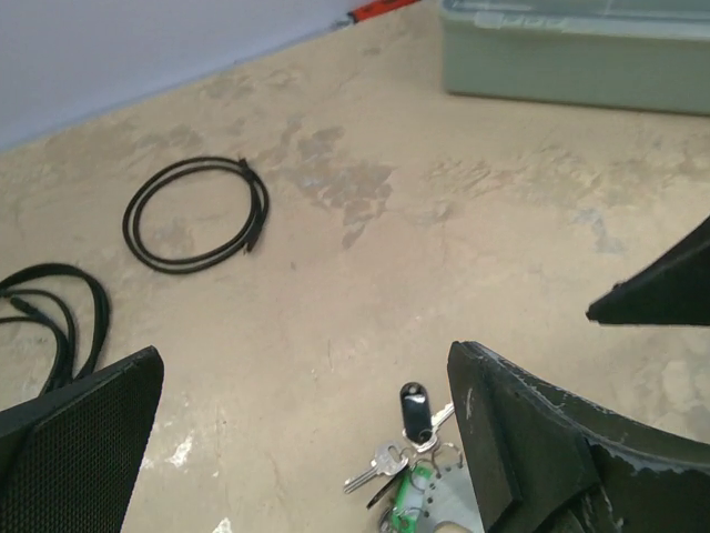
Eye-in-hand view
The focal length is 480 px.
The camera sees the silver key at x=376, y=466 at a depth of 0.365 m.
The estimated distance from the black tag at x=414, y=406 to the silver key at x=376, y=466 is 0.055 m.
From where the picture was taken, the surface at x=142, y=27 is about 0.585 m away.
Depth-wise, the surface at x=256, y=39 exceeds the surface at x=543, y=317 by 0.240 m.
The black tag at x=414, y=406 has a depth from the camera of 0.386 m.
